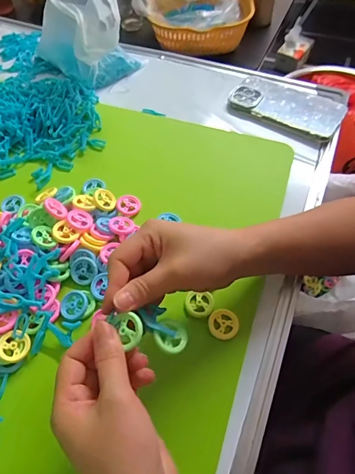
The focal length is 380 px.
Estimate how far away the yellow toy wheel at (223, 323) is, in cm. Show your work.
Opposite edges: (224, 308), (224, 341)
Physical span across the view: about 3.3 cm
Span in pixels = 341 - 308 = 33 px
Distance = focal length * physical span / span in pixels = 380 * 3.3 / 33 = 38.0 cm
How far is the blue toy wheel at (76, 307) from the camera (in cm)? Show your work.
Opposite edges: (74, 290), (74, 322)
Physical span across the view: about 3.3 cm
Span in pixels = 322 - 290 = 32 px
Distance = focal length * physical span / span in pixels = 380 * 3.3 / 32 = 39.2 cm
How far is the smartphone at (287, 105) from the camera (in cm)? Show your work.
Opposite edges: (237, 86), (342, 121)
Physical span across the view: about 17.0 cm
Span in pixels = sqrt((342 - 237)^2 + (121 - 86)^2) = 111 px
Distance = focal length * physical span / span in pixels = 380 * 17.0 / 111 = 58.2 cm
